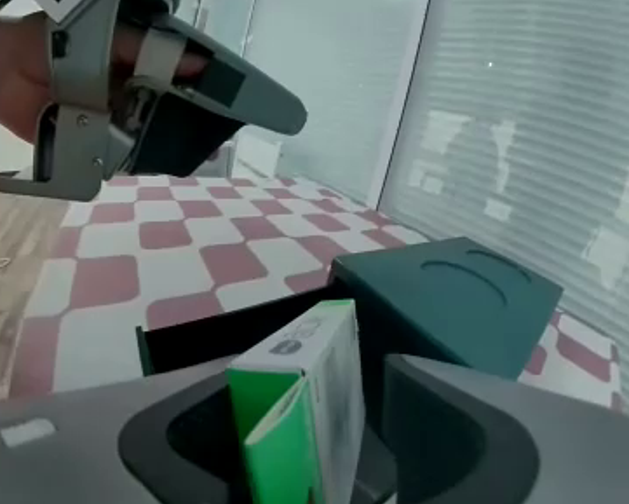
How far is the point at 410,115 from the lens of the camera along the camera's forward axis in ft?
1.641

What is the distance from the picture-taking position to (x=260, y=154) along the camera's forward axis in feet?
2.615

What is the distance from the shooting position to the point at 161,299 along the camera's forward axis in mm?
219

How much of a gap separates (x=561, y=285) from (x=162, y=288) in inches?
21.37

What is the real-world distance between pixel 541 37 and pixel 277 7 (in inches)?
40.68

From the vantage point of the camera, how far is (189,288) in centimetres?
24.0

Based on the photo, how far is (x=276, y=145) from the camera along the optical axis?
0.715 metres

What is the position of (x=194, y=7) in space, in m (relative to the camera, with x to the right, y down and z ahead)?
(-1.423, -2.693, 2.124)

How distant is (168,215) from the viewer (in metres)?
0.364

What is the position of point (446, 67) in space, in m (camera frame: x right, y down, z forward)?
(0.259, -0.365, 0.408)

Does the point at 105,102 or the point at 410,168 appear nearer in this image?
the point at 105,102

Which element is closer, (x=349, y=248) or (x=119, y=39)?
(x=119, y=39)

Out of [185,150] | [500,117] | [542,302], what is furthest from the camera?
[500,117]

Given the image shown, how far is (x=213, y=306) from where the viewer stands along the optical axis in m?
0.227

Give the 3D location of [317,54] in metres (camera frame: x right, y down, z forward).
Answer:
(0.002, -0.616, 0.696)

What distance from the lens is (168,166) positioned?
148 mm

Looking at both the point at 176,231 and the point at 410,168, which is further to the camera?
the point at 410,168

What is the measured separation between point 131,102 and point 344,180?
616 millimetres

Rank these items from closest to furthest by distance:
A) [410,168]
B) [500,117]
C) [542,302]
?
[542,302], [500,117], [410,168]

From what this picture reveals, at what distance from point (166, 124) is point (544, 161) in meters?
0.490

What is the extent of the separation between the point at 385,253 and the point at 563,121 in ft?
1.253

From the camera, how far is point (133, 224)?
31.9 centimetres

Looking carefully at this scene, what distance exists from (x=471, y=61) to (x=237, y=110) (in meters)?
0.502
